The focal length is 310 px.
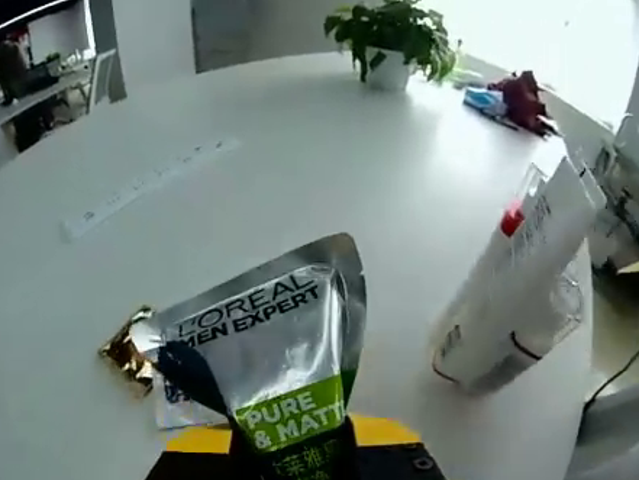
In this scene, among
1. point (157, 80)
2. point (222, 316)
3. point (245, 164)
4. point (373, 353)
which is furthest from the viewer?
point (157, 80)

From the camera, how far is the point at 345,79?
2.872 ft

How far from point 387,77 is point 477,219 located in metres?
0.60

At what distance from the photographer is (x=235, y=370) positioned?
94mm

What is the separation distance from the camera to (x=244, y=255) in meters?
0.29

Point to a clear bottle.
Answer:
[544, 325]

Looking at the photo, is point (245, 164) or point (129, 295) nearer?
point (129, 295)

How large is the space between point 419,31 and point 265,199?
683mm

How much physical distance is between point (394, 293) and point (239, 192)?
221 millimetres

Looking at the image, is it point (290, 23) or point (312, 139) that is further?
point (290, 23)

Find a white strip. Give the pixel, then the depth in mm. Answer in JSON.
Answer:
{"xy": [149, 187], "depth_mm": 373}

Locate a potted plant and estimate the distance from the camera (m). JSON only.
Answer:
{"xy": [393, 28], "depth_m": 0.672}

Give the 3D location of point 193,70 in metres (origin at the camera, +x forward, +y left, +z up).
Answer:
(2.406, 1.124, 1.645)

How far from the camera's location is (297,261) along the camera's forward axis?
12.0cm

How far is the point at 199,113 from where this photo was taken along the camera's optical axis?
0.59 m

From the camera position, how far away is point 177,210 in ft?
1.11

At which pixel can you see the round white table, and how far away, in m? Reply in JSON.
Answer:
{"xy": [36, 367], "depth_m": 0.172}

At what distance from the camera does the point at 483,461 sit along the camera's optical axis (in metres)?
0.16

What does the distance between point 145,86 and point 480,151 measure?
263.0 cm

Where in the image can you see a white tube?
(532, 257)

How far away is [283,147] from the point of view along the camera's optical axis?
0.47 metres

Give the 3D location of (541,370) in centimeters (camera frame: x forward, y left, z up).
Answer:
(22.0, -22.0, -11.5)
